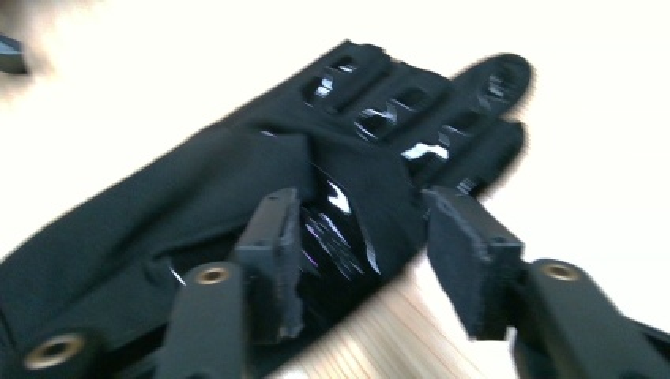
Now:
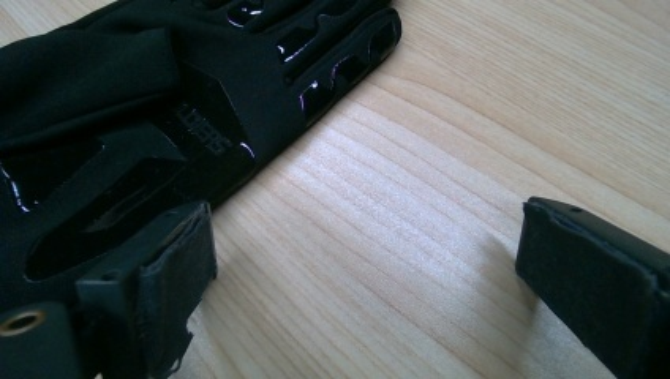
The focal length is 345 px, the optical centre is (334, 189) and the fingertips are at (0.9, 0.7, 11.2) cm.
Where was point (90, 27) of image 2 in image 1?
[237, 126]
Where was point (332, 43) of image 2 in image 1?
[457, 160]
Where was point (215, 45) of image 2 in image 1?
[346, 155]
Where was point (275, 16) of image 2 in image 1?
[401, 129]
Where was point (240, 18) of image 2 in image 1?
[368, 124]
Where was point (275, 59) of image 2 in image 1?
[402, 174]
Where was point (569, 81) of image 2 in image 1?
out of view
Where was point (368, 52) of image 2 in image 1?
[492, 170]
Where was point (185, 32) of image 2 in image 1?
[320, 140]
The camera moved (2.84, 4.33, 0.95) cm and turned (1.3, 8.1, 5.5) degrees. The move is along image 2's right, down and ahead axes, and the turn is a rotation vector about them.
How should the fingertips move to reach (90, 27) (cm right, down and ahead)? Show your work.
Match in image 1: (237, 126)
Lens distortion: small
Without the rotation = (237, 126) rotated by (-1.3, -8.1, -5.5) degrees = (177, 143)
Parallax in y = 143 - 27 = 116 px
Pixels from centre = 143 - 189 = -46 px
Depth = (focal length * move down - pixels from centre * move ahead) / parallax = (345 * 4.33 - (-46) * 0.95) / 116 = (1493.85 - (-43.7)) / 116 = 1537.55 / 116 = 13.3 cm
Right of the camera = (x - centre x) * depth / focal length = (90 - 334) * 13.3 / 345 = -9.4 cm
Down from the camera = (y - centre y) * depth / focal length = (27 - 189) * 13.3 / 345 = -6.2 cm
From the fingertips = (right, down, depth) - fingertips = (-9.4, -6.2, 13.3) - (0.9, 0.7, 11.2) = (-10.3, -6.9, 2.1) cm
Would closing now pinch that exact spot? no
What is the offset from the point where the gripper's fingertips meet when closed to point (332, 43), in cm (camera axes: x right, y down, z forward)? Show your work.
Match in image 1: (457, 160)
Lens distortion: small
Without the rotation = (457, 160) rotated by (-1.3, -8.1, -5.5) degrees = (401, 160)
Parallax in y = 160 - 43 = 117 px
Pixels from centre = 160 - 189 = -29 px
Depth = (focal length * move down - pixels from centre * move ahead) / parallax = (345 * 4.33 - (-29) * 0.95) / 117 = (1493.85 - (-27.55)) / 117 = 1521.4 / 117 = 13.0 cm
Right of the camera = (x - centre x) * depth / focal length = (332 - 334) * 13.0 / 345 = -0.1 cm
Down from the camera = (y - centre y) * depth / focal length = (43 - 189) * 13.0 / 345 = -5.5 cm
From the fingertips = (right, down, depth) - fingertips = (-0.1, -5.5, 13.0) - (0.9, 0.7, 11.2) = (-1.0, -6.2, 1.8) cm
Would closing now pinch that exact spot? no
